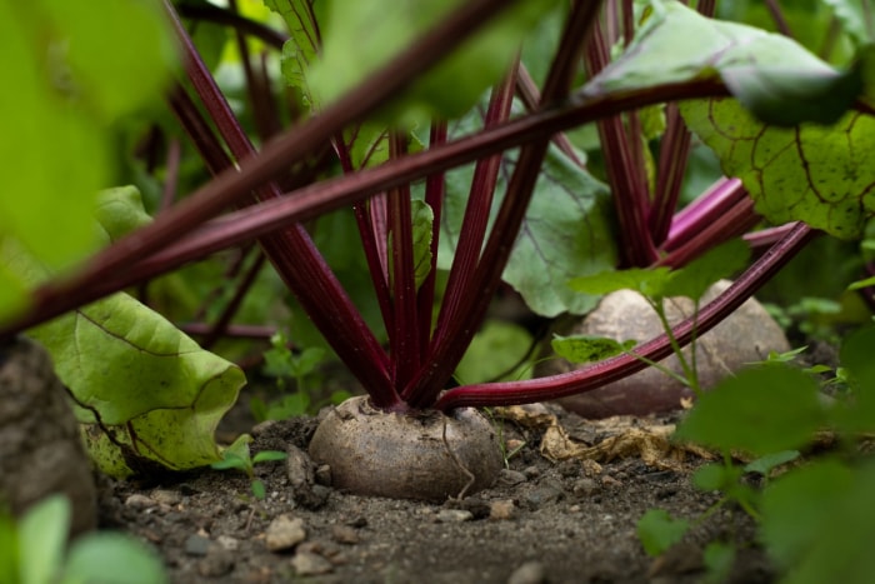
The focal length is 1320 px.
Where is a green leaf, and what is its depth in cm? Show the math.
Location: (543, 231)
Edges: (450, 134), (598, 299)
Span in the image = sqrt((598 - 450)^2 + (299 - 134)^2) = 222 px
Real span ≈ 11.1 cm
Depth = focal length * real span / span in the image = 1320 * 11.1 / 222 = 66.0 cm
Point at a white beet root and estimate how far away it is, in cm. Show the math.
Location: (408, 452)
Edges: (310, 444), (500, 459)
Span in the image = sqrt((500 - 310)^2 + (459 - 444)^2) = 191 px
Real span ≈ 7.1 cm
Depth = focal length * real span / span in the image = 1320 * 7.1 / 191 = 49.1 cm
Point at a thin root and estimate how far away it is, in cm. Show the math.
Location: (458, 464)
Edges: (444, 418), (466, 492)
Span in the image = sqrt((466 - 444)^2 + (492 - 418)^2) = 77 px
Real span ≈ 2.9 cm
Depth = focal length * real span / span in the image = 1320 * 2.9 / 77 = 49.7 cm
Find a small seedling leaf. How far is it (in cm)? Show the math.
Location: (758, 412)
Edges: (678, 428), (819, 399)
Span in the image = sqrt((819 - 678)^2 + (428 - 399)^2) = 144 px
Real span ≈ 4.0 cm
Depth = focal length * real span / span in the image = 1320 * 4.0 / 144 = 36.7 cm
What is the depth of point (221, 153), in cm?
49.0
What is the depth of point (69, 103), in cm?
33.2
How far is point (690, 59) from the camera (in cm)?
39.2
